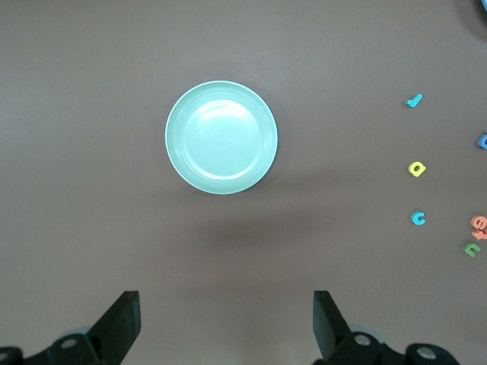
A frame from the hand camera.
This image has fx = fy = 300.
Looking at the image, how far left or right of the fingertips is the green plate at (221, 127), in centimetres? Maybe 3.5 centimetres to the left.
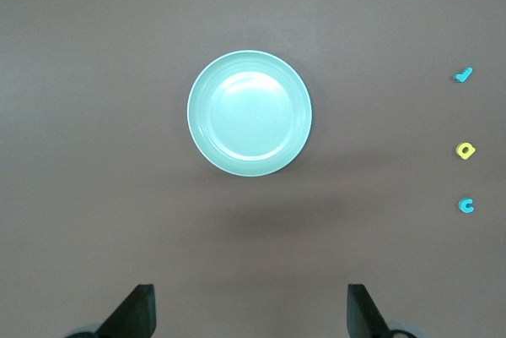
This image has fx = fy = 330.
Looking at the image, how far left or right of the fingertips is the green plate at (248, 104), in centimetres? Maybe 3.0 centimetres to the left.
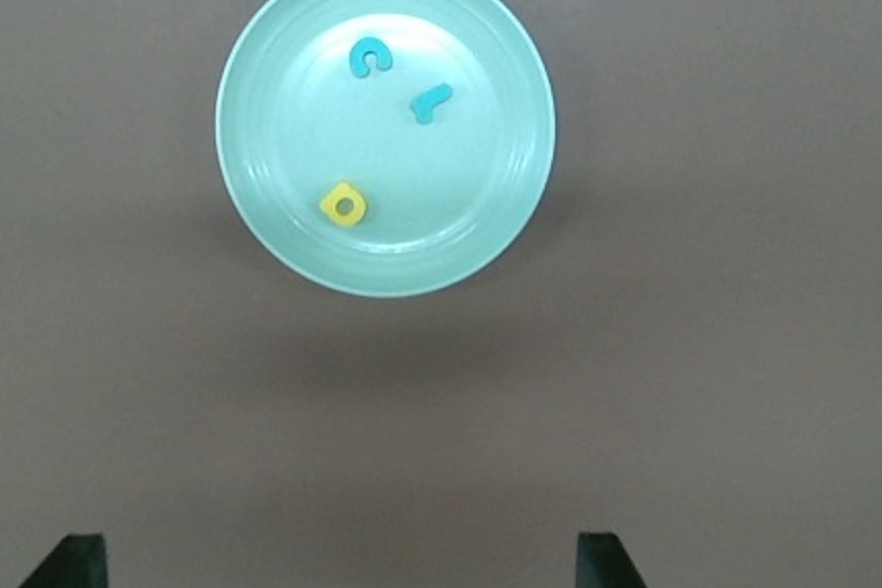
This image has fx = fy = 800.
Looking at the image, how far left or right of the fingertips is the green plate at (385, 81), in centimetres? Maybe 0.4 centimetres to the right.
